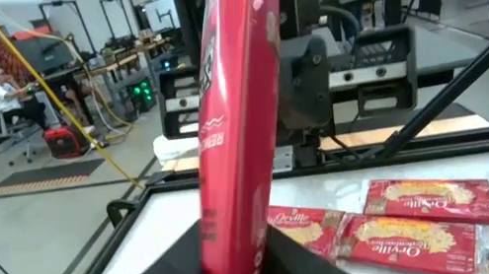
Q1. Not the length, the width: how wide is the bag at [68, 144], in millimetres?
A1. Looks like 508 millimetres.

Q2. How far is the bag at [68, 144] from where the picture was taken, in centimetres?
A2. Estimated at 414 centimetres.

